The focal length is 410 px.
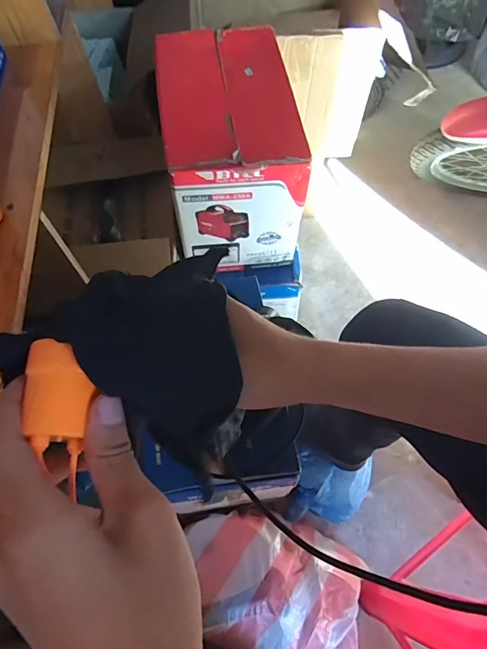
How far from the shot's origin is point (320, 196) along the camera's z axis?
1362 mm

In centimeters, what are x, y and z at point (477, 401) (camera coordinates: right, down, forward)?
(16.0, 5.3, 27.9)

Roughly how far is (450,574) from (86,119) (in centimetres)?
125.9

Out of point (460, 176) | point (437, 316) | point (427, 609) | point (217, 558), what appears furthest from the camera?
point (460, 176)

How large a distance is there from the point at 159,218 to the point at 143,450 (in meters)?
0.72

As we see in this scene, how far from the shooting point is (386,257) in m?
1.35

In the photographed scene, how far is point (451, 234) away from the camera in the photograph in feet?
4.91

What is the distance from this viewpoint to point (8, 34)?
26.53 inches

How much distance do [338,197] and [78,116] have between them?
838mm

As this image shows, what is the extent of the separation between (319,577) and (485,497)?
36.5cm

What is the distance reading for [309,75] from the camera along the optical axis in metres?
0.93

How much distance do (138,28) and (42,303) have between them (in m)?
1.04

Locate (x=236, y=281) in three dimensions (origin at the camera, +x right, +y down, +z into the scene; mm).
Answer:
(-11, -70, 666)

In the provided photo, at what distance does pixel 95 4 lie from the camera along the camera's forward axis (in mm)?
1178

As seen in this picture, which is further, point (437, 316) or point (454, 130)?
point (454, 130)

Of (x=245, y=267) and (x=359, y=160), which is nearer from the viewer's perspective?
(x=245, y=267)

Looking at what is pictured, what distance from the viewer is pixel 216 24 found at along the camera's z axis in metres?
1.23

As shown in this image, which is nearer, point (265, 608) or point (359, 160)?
point (265, 608)

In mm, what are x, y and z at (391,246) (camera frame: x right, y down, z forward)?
(485, -256, 1342)

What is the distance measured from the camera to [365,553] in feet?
2.88

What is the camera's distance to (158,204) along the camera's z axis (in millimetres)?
890

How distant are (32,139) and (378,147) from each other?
3.815 ft

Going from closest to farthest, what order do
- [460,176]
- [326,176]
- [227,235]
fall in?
[227,235], [460,176], [326,176]
